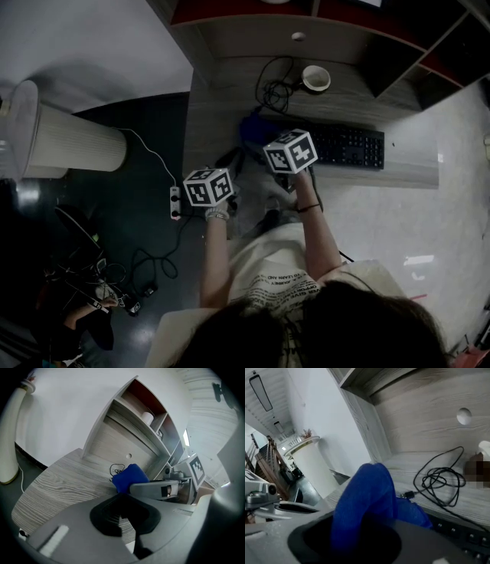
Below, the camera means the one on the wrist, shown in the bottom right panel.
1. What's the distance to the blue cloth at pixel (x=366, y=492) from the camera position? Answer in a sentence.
I'd estimate 8.4 centimeters.
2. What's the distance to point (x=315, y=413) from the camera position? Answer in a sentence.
I'd estimate 81.8 centimeters.
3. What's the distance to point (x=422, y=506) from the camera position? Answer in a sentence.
I'd estimate 15.4 centimeters.
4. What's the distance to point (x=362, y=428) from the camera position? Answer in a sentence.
I'd estimate 30.0 centimeters.
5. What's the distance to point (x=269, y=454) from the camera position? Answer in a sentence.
I'd estimate 156.2 centimeters.
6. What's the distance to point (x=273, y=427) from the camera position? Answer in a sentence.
I'd estimate 185.6 centimeters.
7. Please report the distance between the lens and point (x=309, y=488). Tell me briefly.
Estimated at 180.7 centimeters.
